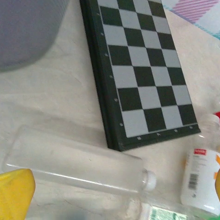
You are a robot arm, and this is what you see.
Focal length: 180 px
> For alignment with the bin at (x=15, y=31), what lateral step should the arm take, in cm? Tell me briefly.
Approximately 10.6 centimeters to the left.
> How far forward until the jaws are level with the bin at (x=15, y=31), in cm? Tell me briefly.
Close to 12.5 centimeters.
> For the tool to point directly at the bin at (x=15, y=31), does it move up or down in the camera picture? Tell me briefly.
Head up to aim at the bin at (x=15, y=31).
